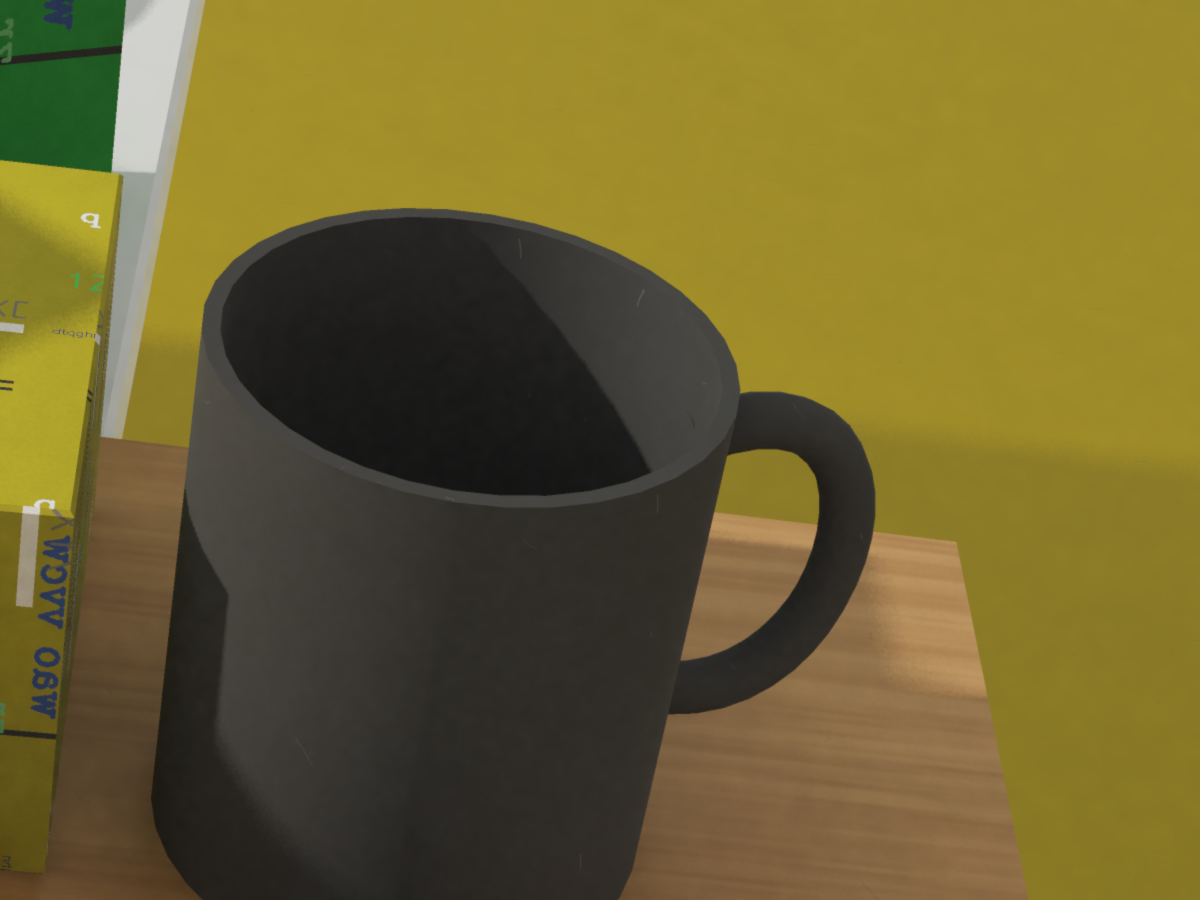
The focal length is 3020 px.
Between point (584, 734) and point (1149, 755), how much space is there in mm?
1465

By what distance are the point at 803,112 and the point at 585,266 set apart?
81.09 inches

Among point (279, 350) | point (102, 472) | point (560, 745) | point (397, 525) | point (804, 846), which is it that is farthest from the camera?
point (102, 472)

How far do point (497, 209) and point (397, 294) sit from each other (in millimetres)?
1816

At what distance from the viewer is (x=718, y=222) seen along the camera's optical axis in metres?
2.378

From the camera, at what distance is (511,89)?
250.6 cm

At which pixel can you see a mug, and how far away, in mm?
[447, 618], 465 mm

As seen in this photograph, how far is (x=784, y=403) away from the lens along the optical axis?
514mm

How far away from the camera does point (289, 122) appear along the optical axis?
2.397 meters

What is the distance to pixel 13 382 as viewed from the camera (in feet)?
1.637

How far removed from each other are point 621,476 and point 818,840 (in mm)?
79

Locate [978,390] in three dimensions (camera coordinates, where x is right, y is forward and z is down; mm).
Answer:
(280, 2234, -44)

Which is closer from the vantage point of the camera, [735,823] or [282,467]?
[282,467]

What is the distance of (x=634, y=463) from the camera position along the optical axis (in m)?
0.532

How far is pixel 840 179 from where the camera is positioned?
2.471 metres

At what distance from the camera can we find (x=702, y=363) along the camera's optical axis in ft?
1.661

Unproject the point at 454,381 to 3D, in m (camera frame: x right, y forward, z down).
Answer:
(-0.026, 0.542, -0.012)

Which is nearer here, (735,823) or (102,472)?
(735,823)
